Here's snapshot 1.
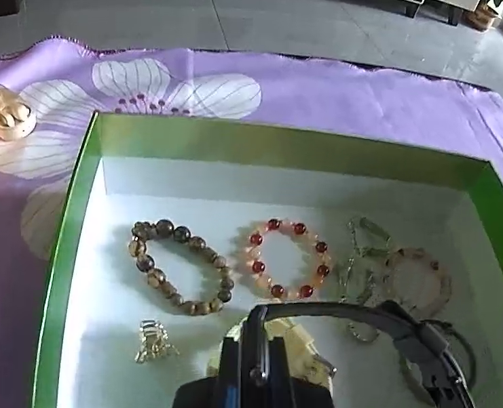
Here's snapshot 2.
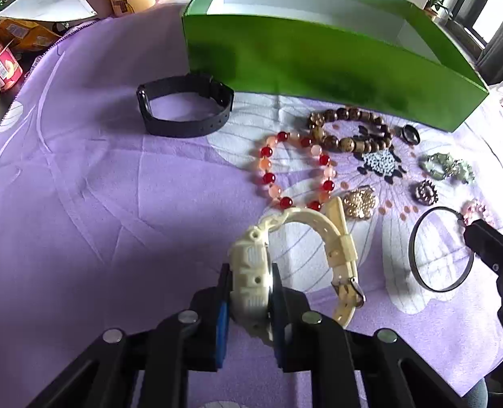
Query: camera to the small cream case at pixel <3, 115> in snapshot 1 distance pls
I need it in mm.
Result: 289 mm
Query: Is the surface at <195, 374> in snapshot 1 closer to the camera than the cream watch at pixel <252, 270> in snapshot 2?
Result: No
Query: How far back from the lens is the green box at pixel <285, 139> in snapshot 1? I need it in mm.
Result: 252 mm
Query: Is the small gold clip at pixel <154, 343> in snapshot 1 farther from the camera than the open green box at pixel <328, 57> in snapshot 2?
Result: Yes
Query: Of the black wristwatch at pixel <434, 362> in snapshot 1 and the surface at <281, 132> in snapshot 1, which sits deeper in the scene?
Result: The surface at <281, 132> in snapshot 1
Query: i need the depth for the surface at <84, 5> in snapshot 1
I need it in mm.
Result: 1377 mm
